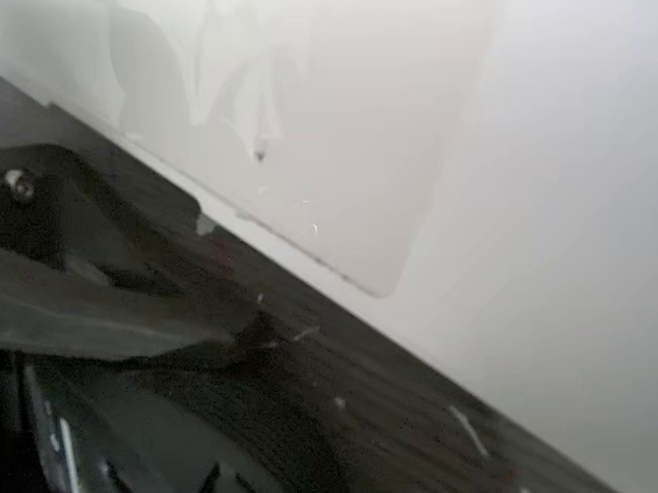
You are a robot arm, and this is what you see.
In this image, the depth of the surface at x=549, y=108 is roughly 2.6 inches.
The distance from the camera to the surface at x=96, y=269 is 4.6 inches.
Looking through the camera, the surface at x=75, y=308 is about 3.4 inches away.
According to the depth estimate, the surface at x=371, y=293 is 3.4 inches from the camera.
